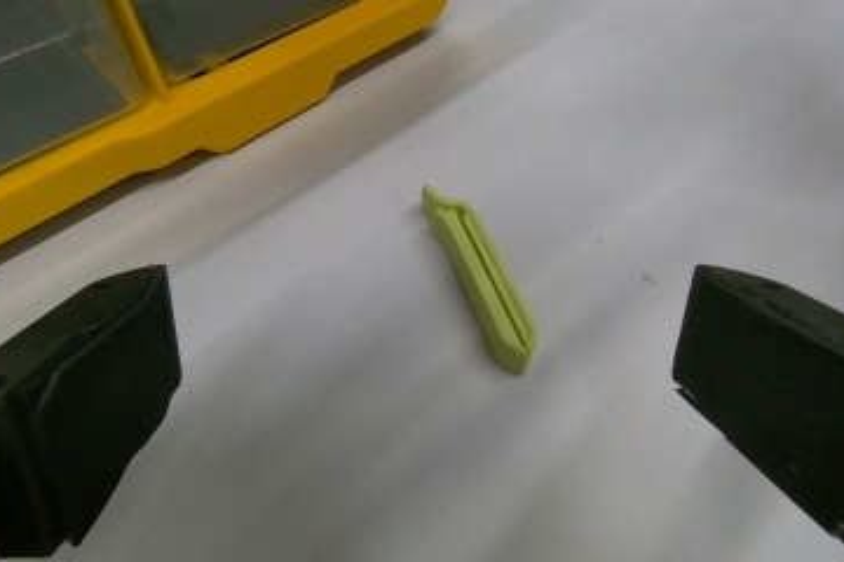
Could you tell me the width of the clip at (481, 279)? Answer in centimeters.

1.3 cm

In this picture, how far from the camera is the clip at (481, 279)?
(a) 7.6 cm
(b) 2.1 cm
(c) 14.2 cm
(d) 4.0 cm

c

